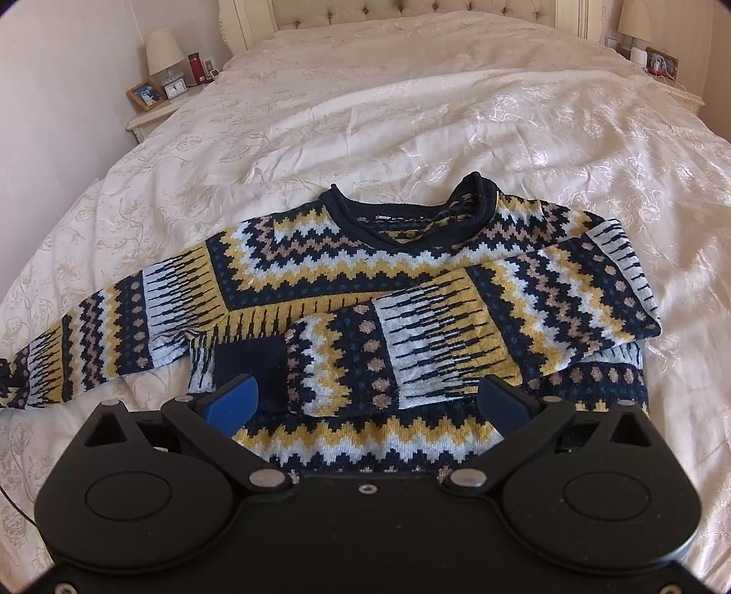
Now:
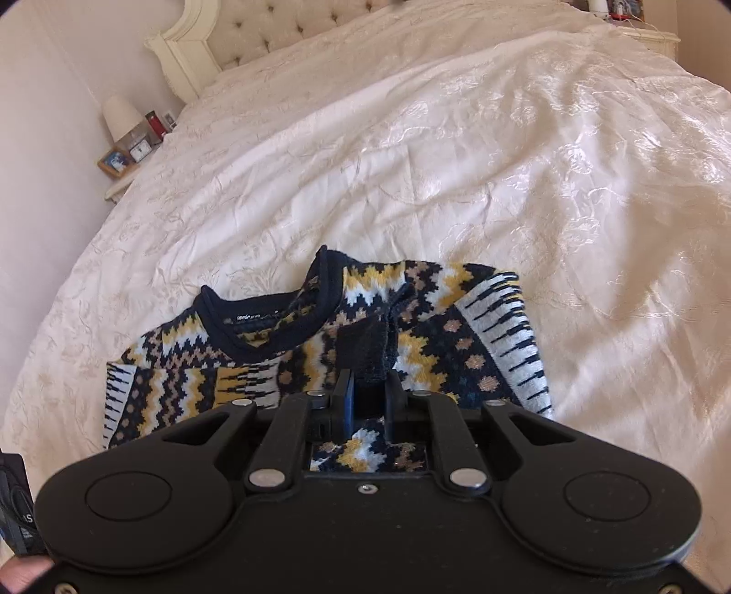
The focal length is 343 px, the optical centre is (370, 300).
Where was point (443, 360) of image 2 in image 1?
[586, 266]
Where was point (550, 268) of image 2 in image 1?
[637, 228]
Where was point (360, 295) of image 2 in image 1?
[509, 215]
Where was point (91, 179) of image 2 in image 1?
[116, 105]
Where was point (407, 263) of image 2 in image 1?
[541, 202]
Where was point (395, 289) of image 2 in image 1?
[537, 216]
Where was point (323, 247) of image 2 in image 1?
[475, 173]
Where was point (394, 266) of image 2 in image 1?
[531, 202]
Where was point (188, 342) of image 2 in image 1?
[313, 231]
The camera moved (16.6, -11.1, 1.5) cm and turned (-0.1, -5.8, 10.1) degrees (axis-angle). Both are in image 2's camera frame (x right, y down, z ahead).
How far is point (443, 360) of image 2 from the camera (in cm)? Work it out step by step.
In image 1: (586, 266)
Lens distortion: too large to triangulate
Depth ≈ 23.5 cm
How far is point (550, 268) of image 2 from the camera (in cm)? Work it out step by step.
In image 1: (637, 228)
Lens distortion: too large to triangulate
Depth ≈ 24.8 cm
